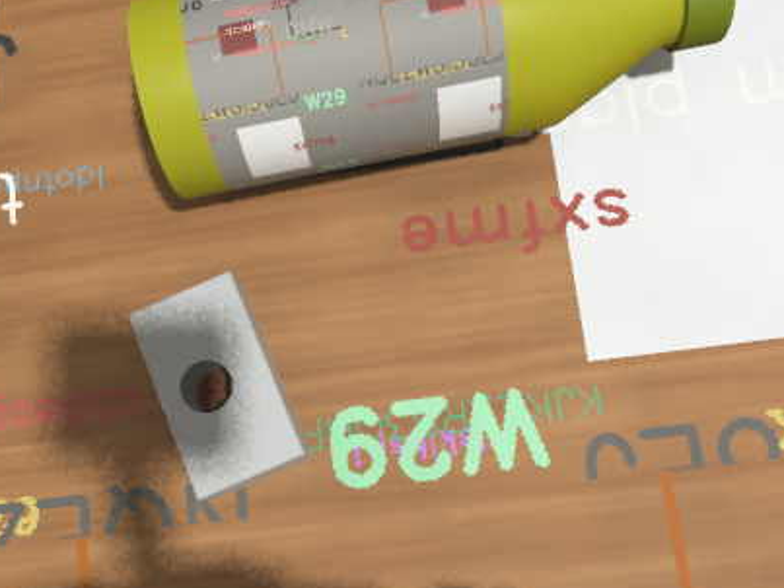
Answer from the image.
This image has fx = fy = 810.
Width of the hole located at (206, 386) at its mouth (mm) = 16 millimeters
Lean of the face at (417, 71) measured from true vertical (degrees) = 50°
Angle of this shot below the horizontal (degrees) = 76°
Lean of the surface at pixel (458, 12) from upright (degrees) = 74°
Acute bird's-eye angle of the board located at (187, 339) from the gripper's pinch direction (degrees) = 66°
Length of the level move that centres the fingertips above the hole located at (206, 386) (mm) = 97 millimeters
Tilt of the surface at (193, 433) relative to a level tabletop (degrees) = 0°
